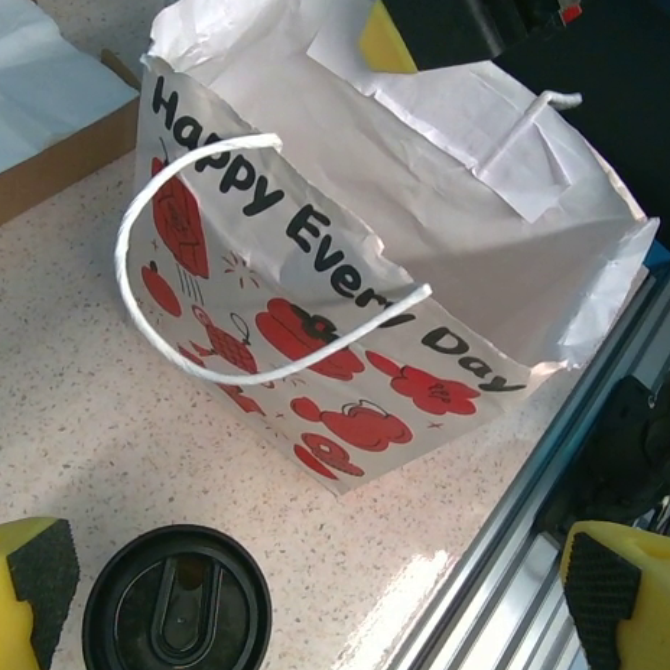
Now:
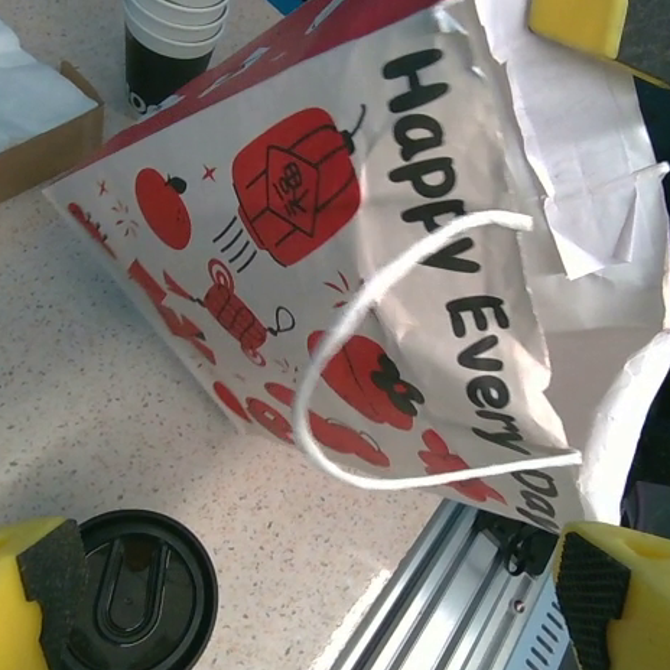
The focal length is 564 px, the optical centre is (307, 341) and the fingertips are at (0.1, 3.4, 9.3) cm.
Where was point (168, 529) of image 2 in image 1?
[219, 545]
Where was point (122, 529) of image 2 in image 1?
[173, 547]
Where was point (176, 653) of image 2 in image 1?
out of view
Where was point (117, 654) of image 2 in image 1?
out of view
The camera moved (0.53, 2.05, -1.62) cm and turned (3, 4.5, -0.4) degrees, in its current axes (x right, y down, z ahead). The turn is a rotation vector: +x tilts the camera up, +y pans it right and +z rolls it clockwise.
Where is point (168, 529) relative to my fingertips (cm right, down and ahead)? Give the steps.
In image 1: (219, 545)
Lens distortion: small
Without the rotation = (219, 545) rotated by (-3, -4.5, 0.4) degrees = (169, 582)
Disparity in y = 582 - 529 = 53 px
Pixels from centre = 582 - 341 = 241 px
Depth = (focal length * move down - pixels from centre * move ahead) / disparity = (564 * 2.05 - 241 * (-1.62)) / 53 = (1156.2 - (-390.42)) / 53 = 1546.62 / 53 = 29.2 cm
Right of the camera = (x - centre x) * depth / focal length = (168 - 307) * 29.2 / 564 = -7.2 cm
Down from the camera = (y - centre y) * depth / focal length = (529 - 341) * 29.2 / 564 = 9.7 cm
Offset = (right, down, depth) - fingertips = (-7.2, 9.7, 29.2) - (0.1, 3.4, 9.3) = (-7.3, 6.3, 19.9) cm
Is that point where the fingertips would close? no
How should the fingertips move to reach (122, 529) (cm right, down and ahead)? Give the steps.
In image 1: (173, 547)
Lens distortion: small
Without the rotation = (173, 547) rotated by (-3, -4.5, 0.4) degrees = (120, 585)
Disparity in y = 585 - 529 = 56 px
Pixels from centre = 585 - 341 = 244 px
Depth = (focal length * move down - pixels from centre * move ahead) / disparity = (564 * 2.05 - 244 * (-1.62)) / 56 = (1156.2 - (-395.28)) / 56 = 1551.48 / 56 = 27.7 cm
Right of the camera = (x - centre x) * depth / focal length = (122 - 307) * 27.7 / 564 = -9.1 cm
Down from the camera = (y - centre y) * depth / focal length = (529 - 341) * 27.7 / 564 = 9.2 cm
Offset = (right, down, depth) - fingertips = (-9.1, 9.2, 27.7) - (0.1, 3.4, 9.3) = (-9.2, 5.8, 18.4) cm
Is that point where the fingertips would close? no
